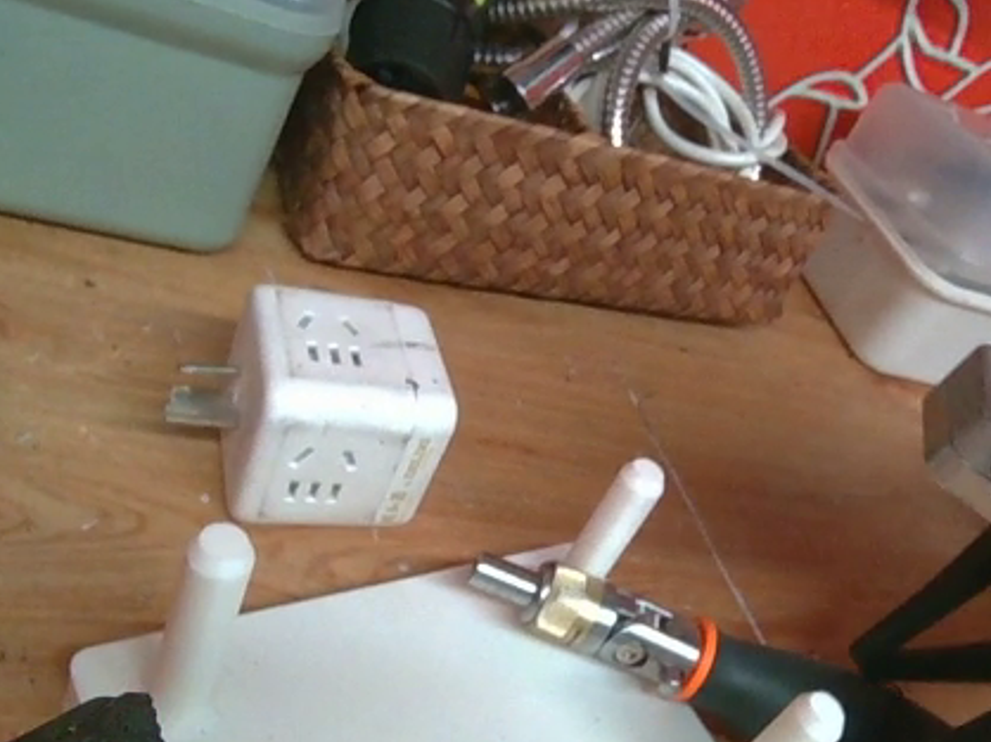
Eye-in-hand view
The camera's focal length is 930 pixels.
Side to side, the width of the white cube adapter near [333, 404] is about 9 centimeters.
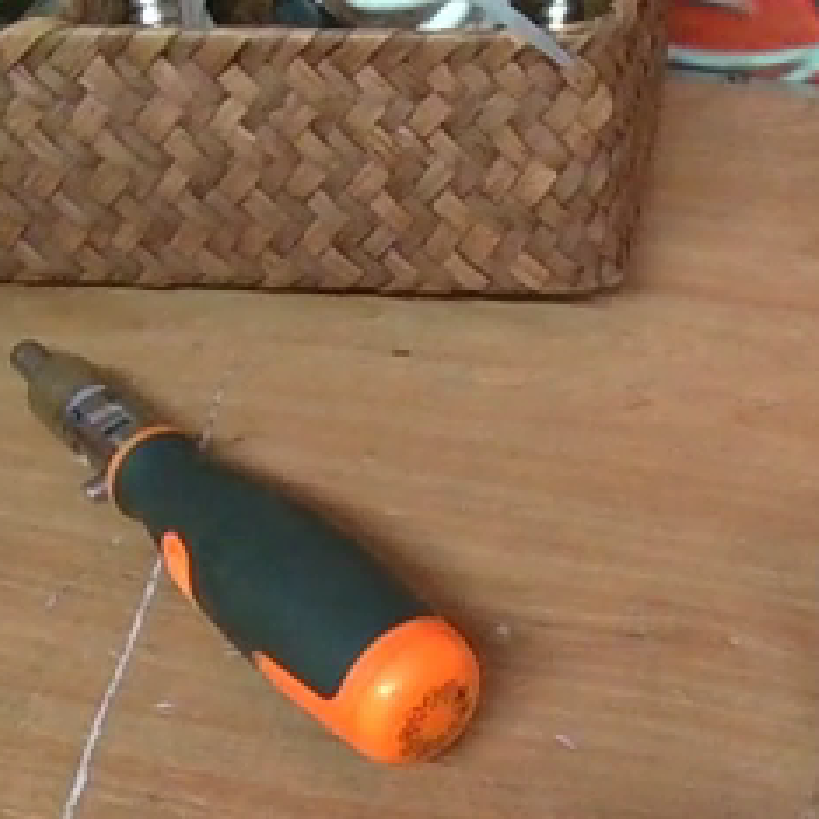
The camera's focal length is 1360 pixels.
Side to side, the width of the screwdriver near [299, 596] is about 3 centimeters.
